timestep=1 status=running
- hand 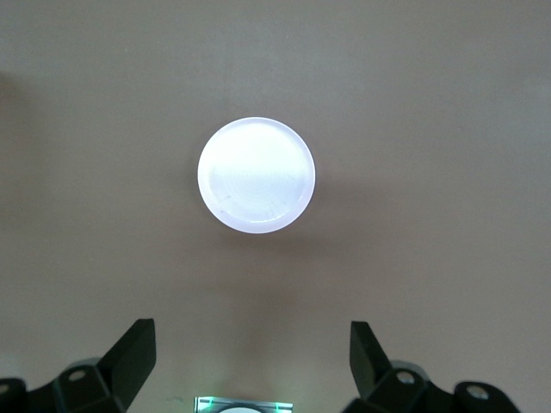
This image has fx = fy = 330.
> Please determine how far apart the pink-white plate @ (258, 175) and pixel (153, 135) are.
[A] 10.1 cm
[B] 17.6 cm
[B]
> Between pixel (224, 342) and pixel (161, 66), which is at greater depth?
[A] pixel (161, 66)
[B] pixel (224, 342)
[B]
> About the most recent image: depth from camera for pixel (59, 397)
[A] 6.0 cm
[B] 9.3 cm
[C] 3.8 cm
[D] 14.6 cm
[B]
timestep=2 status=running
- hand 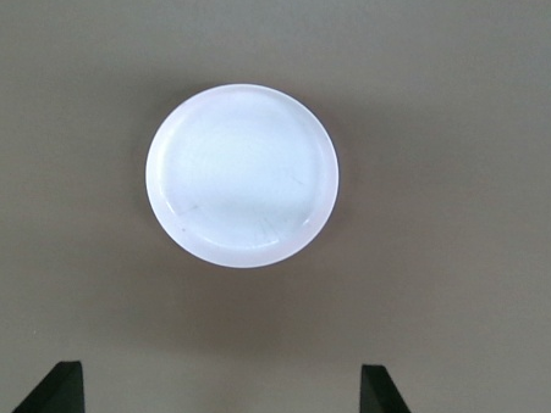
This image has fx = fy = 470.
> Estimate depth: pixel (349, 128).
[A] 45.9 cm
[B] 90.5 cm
[A]
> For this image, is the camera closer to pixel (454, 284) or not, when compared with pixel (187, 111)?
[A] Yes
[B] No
[B]
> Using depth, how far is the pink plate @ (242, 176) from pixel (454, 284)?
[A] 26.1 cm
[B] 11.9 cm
[A]
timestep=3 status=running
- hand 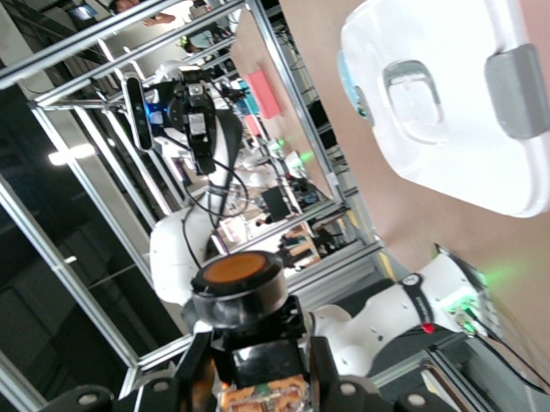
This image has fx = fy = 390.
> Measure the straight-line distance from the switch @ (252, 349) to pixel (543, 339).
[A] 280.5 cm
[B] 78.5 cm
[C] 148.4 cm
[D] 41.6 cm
[B]
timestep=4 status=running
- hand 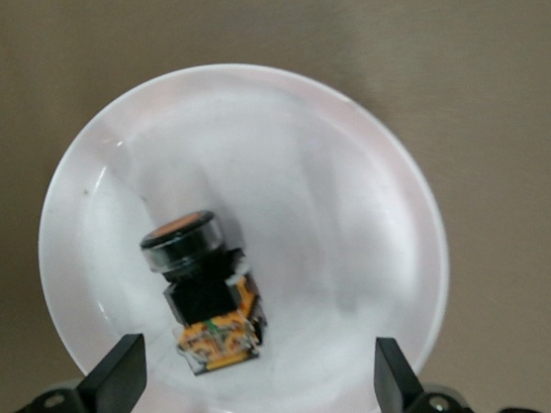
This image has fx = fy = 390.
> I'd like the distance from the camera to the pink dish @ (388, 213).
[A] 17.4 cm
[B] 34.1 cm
[A]
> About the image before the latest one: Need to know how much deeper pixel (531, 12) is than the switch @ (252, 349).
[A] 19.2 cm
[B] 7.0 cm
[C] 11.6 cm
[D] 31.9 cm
[C]
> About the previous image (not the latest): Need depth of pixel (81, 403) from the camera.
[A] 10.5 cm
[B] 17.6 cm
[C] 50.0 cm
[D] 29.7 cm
[A]
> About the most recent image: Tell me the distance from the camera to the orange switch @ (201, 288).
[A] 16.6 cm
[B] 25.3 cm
[A]
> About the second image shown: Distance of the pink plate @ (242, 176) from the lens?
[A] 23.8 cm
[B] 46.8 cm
[B]
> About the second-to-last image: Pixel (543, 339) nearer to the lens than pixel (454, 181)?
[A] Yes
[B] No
[B]
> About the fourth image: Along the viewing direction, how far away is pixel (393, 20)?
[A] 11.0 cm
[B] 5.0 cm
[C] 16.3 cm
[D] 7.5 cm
[C]
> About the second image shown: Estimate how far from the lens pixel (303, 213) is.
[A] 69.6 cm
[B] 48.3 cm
[B]
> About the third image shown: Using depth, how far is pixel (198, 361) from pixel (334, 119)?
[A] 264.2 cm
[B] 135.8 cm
[B]
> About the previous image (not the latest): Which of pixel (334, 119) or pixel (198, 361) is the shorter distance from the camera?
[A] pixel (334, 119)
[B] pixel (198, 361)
[B]
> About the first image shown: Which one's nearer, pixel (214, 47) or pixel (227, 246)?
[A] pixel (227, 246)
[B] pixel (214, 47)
[B]
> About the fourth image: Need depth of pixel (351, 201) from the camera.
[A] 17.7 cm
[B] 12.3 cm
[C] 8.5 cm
[A]
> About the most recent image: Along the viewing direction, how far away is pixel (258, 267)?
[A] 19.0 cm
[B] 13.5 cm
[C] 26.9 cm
[A]
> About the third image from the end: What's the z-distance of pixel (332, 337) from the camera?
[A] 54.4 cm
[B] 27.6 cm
[A]
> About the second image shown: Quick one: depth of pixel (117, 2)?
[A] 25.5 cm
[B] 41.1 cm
[B]
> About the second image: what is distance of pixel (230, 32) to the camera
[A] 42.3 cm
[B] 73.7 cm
[A]
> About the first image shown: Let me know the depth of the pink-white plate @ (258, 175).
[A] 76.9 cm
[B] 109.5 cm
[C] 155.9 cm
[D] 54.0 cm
[D]
